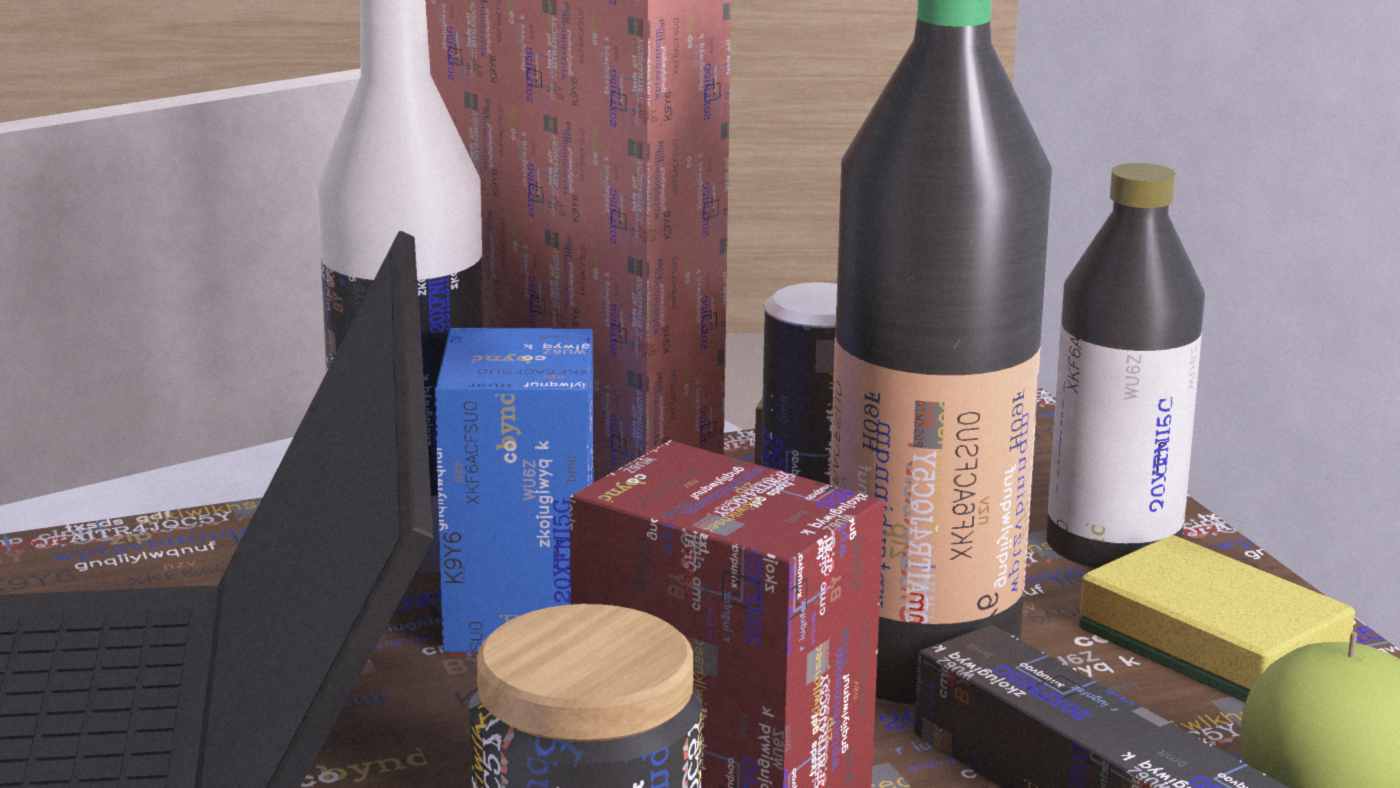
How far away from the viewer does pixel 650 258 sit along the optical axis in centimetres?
114.9

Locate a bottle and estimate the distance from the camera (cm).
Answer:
[1126,379], 118.3 cm

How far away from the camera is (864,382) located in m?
1.05

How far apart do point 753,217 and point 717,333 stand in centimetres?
248.0

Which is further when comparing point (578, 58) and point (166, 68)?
point (166, 68)

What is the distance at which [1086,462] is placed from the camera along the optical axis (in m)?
1.21

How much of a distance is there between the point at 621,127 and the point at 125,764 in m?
0.36

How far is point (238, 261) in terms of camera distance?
1.47 metres

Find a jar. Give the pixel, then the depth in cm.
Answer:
[585, 702], 78.0 cm

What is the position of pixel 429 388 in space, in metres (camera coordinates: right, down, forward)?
(-0.127, -0.003, 1.175)

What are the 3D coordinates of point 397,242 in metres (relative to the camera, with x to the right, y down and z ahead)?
(-0.134, -0.067, 1.106)

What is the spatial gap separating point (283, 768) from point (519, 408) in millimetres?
272

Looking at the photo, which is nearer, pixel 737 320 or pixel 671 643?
pixel 671 643

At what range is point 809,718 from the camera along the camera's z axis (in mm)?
902

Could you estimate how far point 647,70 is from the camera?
1.11 meters

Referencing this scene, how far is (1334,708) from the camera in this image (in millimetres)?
965

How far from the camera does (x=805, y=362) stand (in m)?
1.17

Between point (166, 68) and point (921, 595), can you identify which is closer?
point (921, 595)

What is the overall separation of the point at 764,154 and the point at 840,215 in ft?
8.51
